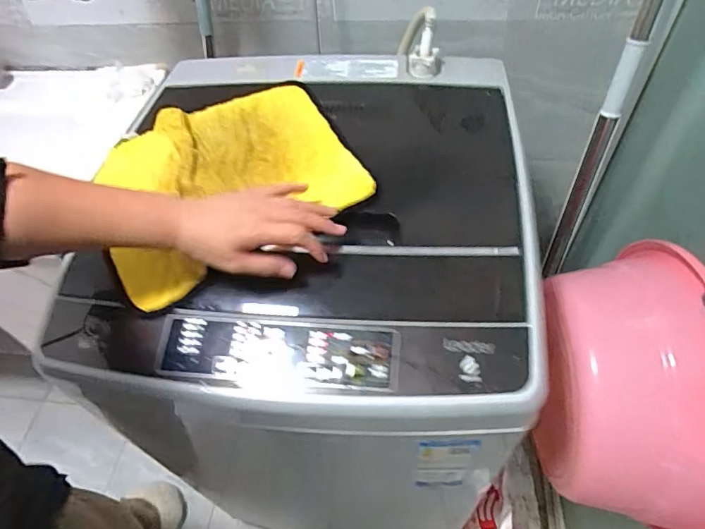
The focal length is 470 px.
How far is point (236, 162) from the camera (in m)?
0.566
